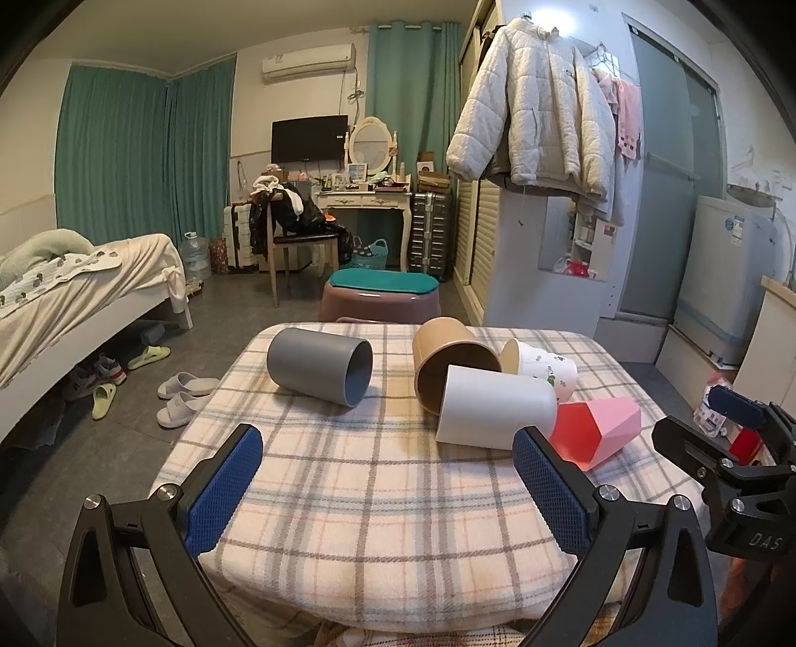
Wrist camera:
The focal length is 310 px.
Suppose I flip the picture like a mirror. Where does the white cup located at 485,405 land relative to the grey cup located at 319,365: left or right?
=> left
In 'from the camera, the grey cup located at 319,365 is on the ___ of the brown cup located at 443,342', which option is correct, left or right?
=> left
